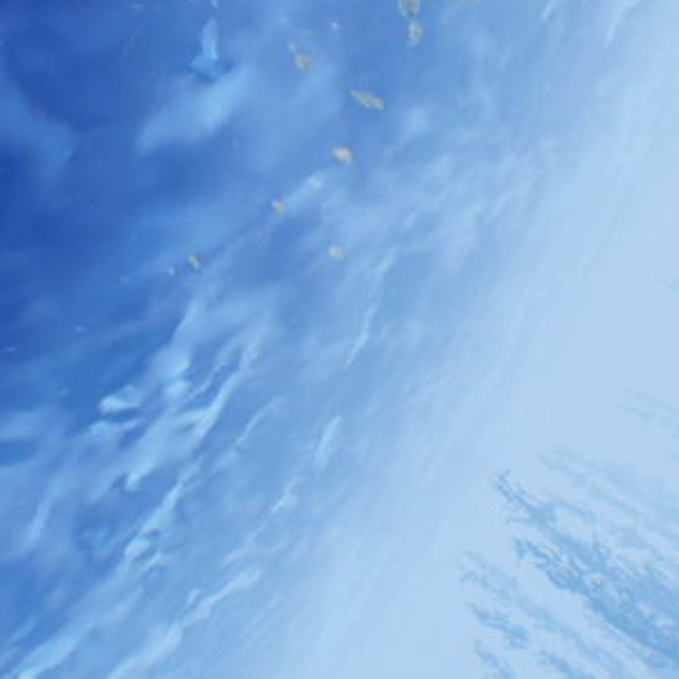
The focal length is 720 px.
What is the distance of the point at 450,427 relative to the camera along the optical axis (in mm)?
39339

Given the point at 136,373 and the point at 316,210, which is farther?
the point at 316,210

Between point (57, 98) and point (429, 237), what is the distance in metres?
14.5

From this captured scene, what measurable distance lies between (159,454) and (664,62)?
30.7 metres

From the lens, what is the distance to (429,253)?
2179 centimetres

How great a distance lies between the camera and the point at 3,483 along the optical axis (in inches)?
416

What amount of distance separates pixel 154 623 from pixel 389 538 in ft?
79.9

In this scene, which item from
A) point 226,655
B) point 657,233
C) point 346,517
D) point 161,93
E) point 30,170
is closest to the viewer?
point 30,170

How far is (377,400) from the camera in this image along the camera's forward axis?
25.5 m

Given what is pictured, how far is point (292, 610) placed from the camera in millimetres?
31795

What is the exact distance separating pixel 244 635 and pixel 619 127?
26582 millimetres

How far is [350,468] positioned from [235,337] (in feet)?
45.5

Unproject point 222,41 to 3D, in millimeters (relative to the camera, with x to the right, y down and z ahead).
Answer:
(-1625, -4100, 9558)

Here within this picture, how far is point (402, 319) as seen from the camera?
23.0 meters

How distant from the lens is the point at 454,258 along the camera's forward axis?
948 inches

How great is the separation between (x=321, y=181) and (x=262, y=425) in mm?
6784

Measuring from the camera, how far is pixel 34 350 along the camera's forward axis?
9604mm

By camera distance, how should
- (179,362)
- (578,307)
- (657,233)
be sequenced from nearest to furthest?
(179,362) → (578,307) → (657,233)

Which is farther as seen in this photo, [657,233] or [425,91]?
[657,233]

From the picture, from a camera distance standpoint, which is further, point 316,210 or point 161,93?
point 316,210

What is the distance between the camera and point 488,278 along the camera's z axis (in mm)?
29194

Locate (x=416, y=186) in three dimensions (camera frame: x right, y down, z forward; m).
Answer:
(1.75, -3.80, 18.17)

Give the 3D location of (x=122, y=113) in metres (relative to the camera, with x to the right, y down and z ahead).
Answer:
(-2.76, -2.88, 8.68)
